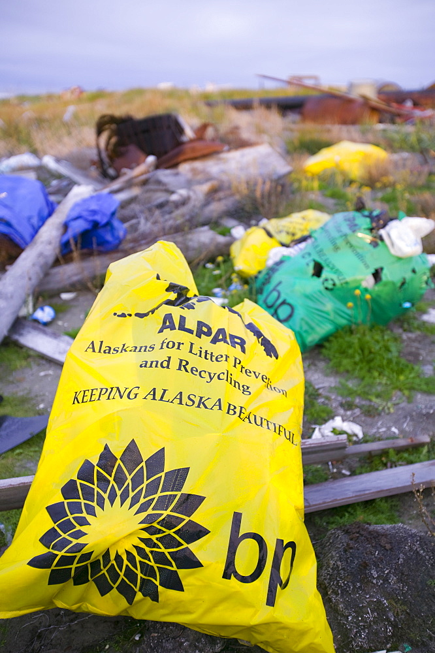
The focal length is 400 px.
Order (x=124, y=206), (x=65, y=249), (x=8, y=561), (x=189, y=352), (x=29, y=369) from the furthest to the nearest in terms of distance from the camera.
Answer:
(x=124, y=206) → (x=65, y=249) → (x=29, y=369) → (x=189, y=352) → (x=8, y=561)

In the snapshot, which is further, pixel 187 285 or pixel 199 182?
pixel 199 182

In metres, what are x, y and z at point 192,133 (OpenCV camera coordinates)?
(-0.37, -2.80, 5.85)

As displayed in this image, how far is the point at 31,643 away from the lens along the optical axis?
1.35m

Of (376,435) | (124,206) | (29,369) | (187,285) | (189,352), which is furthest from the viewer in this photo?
(124,206)

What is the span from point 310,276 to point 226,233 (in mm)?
1855

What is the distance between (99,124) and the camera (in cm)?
542

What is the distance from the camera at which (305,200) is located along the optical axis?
16.6 feet

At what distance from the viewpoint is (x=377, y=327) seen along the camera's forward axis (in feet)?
9.17

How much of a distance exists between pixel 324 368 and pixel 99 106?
10.8 metres

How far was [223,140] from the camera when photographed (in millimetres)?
6621

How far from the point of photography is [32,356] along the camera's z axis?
280cm

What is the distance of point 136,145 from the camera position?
5836 millimetres

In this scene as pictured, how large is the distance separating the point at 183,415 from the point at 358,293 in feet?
5.51

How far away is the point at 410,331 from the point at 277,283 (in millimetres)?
1086

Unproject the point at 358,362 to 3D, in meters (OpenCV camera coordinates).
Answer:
(0.91, 0.23, 2.60)

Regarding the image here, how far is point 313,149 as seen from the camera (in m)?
7.46

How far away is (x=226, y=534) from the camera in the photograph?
3.69 feet

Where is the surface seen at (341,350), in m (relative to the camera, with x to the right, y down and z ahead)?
(0.82, 0.16, 2.67)

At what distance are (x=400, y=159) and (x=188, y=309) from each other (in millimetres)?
6063

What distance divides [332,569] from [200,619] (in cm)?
56

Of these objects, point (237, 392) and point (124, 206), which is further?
point (124, 206)

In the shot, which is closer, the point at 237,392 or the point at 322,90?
the point at 237,392
